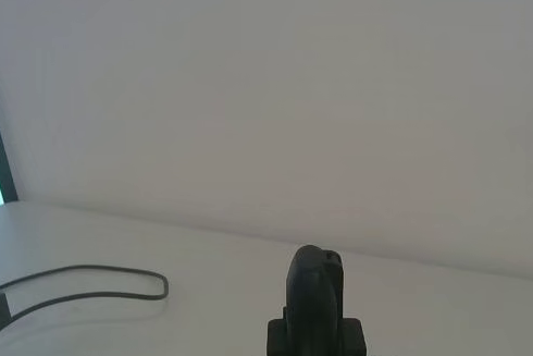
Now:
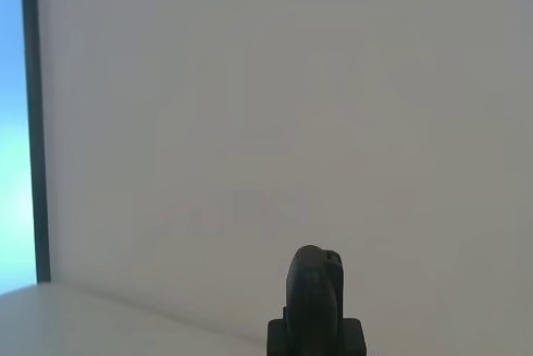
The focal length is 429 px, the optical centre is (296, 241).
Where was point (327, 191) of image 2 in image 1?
[299, 74]
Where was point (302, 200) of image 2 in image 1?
[273, 88]
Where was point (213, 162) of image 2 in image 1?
[172, 57]
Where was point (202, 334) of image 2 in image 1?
[185, 243]
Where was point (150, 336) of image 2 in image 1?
[131, 250]
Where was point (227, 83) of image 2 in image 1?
out of view
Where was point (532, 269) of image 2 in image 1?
[519, 133]
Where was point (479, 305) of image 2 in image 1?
[465, 180]
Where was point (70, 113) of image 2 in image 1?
[4, 19]
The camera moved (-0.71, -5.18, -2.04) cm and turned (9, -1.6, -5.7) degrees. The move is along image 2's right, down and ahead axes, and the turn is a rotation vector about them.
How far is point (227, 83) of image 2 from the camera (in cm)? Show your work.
In image 1: out of view, so can't triangulate
Estimated depth ≈ 57.1 cm
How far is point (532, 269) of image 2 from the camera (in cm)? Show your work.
In image 1: (519, 133)
Lens distortion: small
With the camera's turn undone = (519, 133) rotated by (-9, 1.6, 5.7) degrees = (535, 224)
Disparity in y = 224 - 269 = -45 px
Pixels from centre = 224 - 241 = -17 px
Depth = (focal length × move down - pixels from centre × move ahead) / disparity = (429 × (-5.18) - (-17) × (-2.04)) / (-45) = (-2222.22 - 34.68) / (-45) = -2256.9 / (-45) = 50.2 cm
